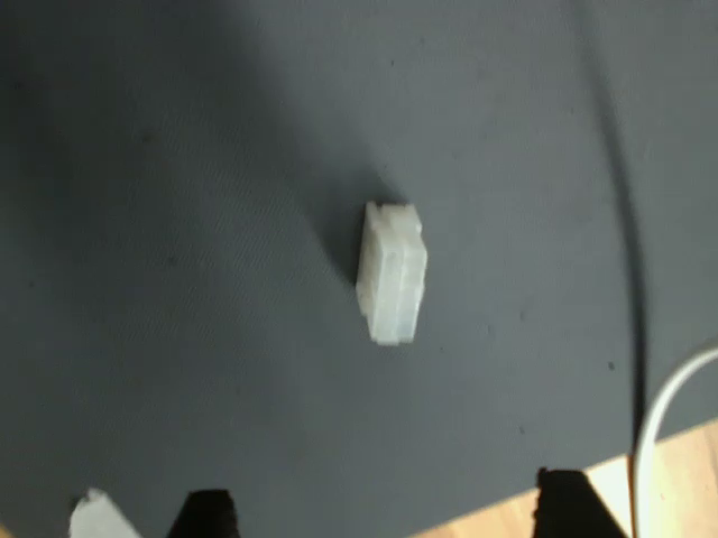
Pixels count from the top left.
### Can u tell how long the white terminal is
A) 3 cm B) 2 cm C) 5 cm
A

### Can you tell how far the white terminal is from the camera?
A) 10 cm B) 7 cm C) 16 cm
C

